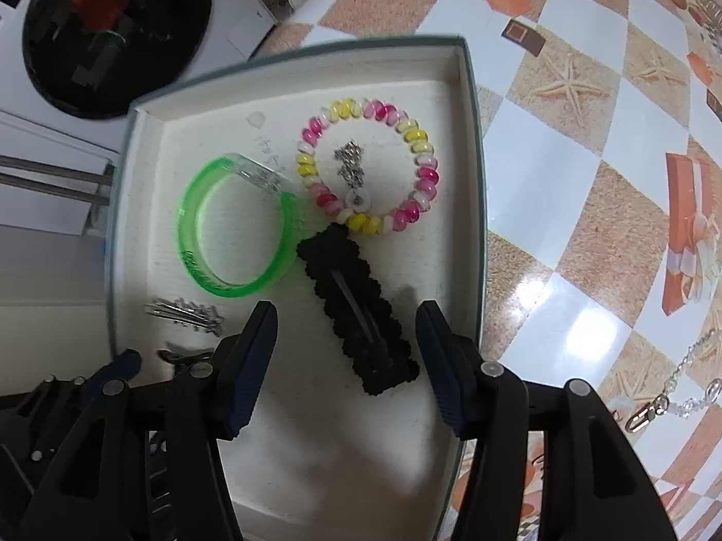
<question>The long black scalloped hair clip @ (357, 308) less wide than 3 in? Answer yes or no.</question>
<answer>Yes.</answer>
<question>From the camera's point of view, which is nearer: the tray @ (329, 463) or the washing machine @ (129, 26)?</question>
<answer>The tray.</answer>
